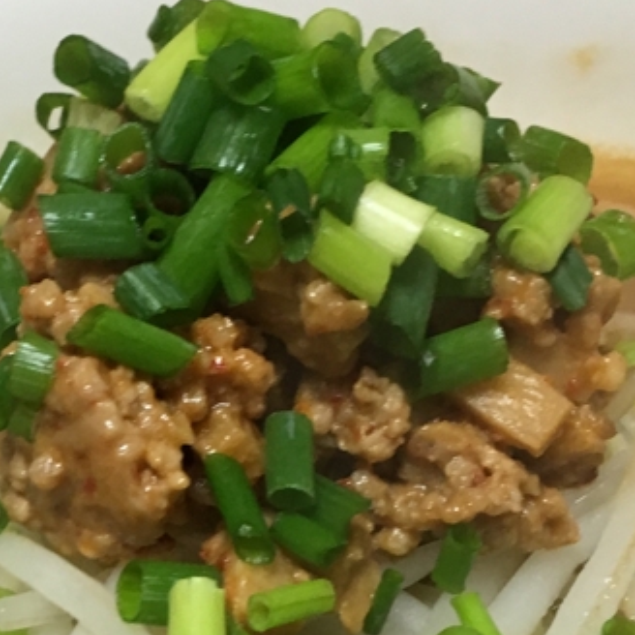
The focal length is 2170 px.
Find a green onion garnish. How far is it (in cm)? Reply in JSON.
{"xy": [130, 341], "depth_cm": 18.9}
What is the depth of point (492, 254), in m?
0.195
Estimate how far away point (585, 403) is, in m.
0.201
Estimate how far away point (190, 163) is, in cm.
19.3
